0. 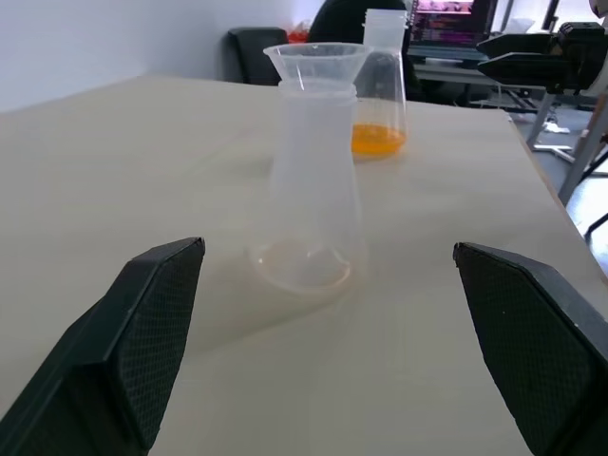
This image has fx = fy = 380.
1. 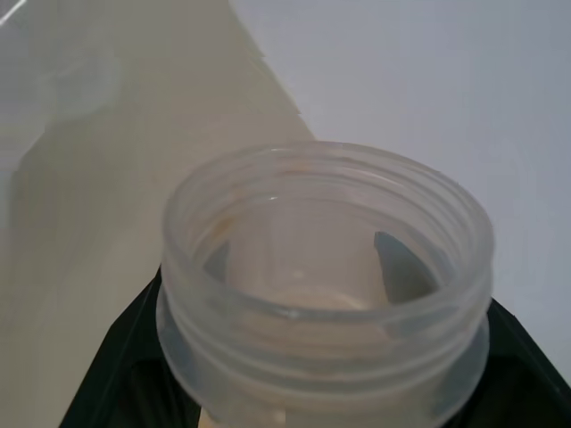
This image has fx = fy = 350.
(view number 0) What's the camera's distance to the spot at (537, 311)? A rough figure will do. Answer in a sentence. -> The distance from the camera to the spot at (537, 311) is 3 in.
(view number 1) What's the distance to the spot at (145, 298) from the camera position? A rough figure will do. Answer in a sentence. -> The distance from the camera to the spot at (145, 298) is 3 in.
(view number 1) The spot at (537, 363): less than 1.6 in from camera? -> No
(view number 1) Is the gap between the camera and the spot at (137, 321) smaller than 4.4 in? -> Yes
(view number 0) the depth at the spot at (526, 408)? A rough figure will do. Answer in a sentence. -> The spot at (526, 408) has a depth from the camera of 3 in.
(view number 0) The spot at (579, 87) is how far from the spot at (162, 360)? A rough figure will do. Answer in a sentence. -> Measured point to point, the spot at (162, 360) and the spot at (579, 87) are 15 in apart.
